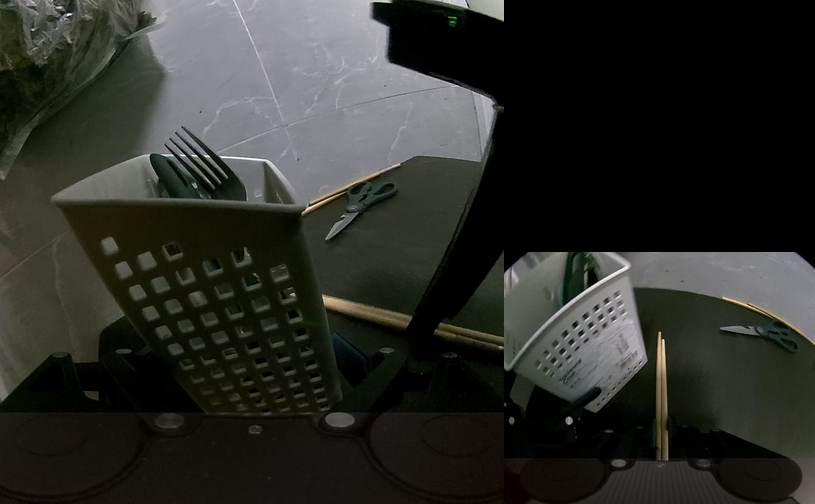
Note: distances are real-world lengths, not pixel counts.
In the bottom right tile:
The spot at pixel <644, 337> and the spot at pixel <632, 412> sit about 12.5 cm from each other.
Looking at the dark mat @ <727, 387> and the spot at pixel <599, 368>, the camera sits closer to the spot at pixel <599, 368>.
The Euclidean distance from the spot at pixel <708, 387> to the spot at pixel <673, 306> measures 17.7 cm.
